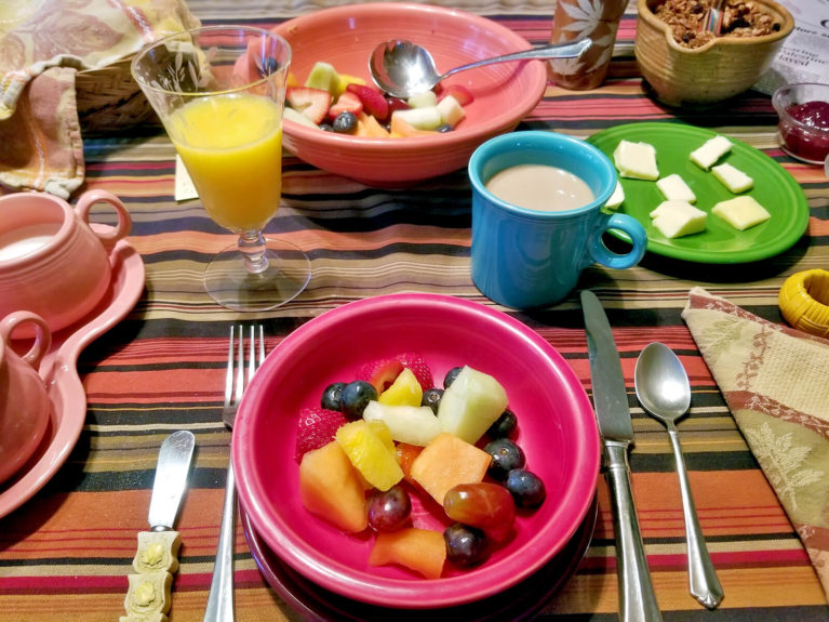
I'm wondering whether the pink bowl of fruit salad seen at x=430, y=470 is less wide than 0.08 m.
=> No.
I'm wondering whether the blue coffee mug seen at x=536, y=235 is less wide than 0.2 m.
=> Yes.
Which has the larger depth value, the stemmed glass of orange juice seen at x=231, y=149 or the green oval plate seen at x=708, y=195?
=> The green oval plate.
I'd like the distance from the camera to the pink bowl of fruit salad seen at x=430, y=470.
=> 31.9 cm.
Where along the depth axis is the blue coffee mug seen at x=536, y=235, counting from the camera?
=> 39.4 cm.
